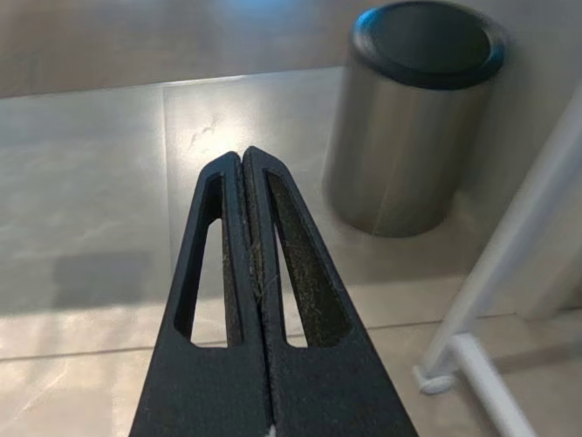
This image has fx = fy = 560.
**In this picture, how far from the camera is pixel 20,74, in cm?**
111.9 cm

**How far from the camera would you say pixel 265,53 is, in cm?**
120.9 cm

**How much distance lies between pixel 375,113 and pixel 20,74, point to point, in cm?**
79.2 cm

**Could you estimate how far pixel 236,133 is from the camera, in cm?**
105.1 cm

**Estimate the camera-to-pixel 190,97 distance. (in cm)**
110.7 cm

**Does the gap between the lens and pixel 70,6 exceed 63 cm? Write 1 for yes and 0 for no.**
1

